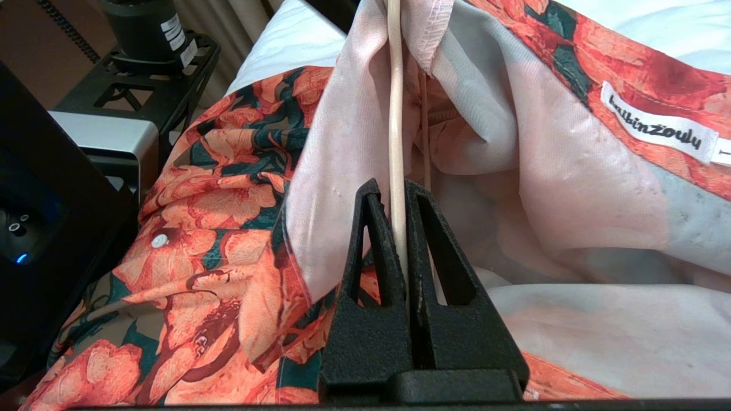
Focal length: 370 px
Tell me the distance from the camera to pixel <81, 225>.
A: 62.9 cm
B: 35.9 cm
=> B
Tell me the distance from the camera to pixel <305, 355>.
A: 18.7 cm
B: 37.7 cm
=> A
Tell me the distance from the camera to pixel <158, 54>.
A: 305.9 cm
B: 95.8 cm
C: 171.2 cm
D: 53.6 cm
=> D
